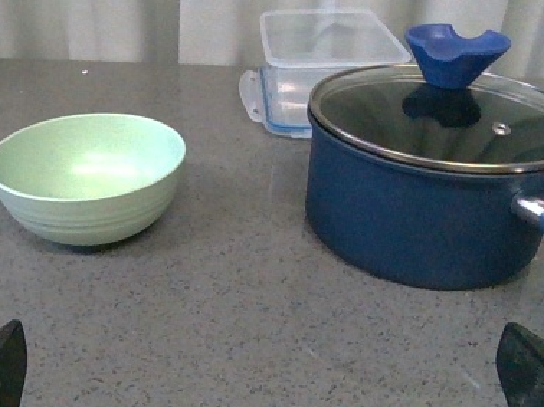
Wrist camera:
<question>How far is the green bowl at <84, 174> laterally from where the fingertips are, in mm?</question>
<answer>Left: 102 mm.</answer>
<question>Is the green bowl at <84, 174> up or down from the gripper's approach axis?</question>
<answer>Down.</answer>
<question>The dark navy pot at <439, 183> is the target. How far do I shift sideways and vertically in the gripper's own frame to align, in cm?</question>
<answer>Right: 11.8 cm, then down: 7.2 cm.</answer>
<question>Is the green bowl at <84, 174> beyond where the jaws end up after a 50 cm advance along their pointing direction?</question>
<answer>No.</answer>
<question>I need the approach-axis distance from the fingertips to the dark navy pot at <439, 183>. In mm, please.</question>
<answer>Around 197 mm.</answer>
